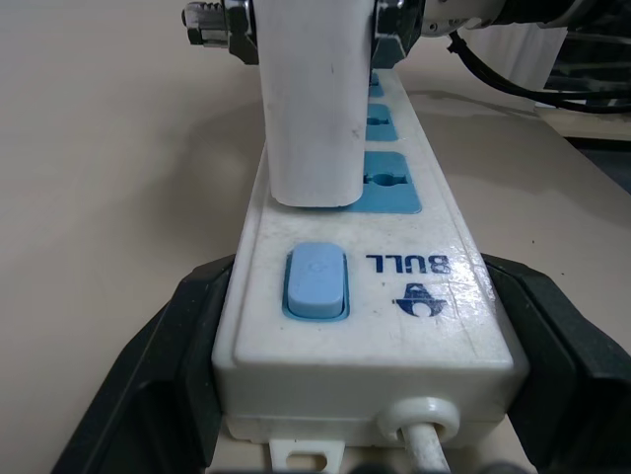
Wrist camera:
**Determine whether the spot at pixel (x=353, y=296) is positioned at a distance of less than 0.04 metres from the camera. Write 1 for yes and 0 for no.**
0

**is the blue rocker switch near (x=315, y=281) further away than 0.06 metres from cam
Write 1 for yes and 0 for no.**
1

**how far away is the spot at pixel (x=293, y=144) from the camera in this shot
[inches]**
around 3.3 inches

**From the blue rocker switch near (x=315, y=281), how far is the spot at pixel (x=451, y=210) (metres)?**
around 0.046 metres

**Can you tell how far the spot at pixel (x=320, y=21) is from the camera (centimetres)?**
around 6.9 centimetres

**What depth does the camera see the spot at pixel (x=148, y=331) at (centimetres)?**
around 6.7 centimetres

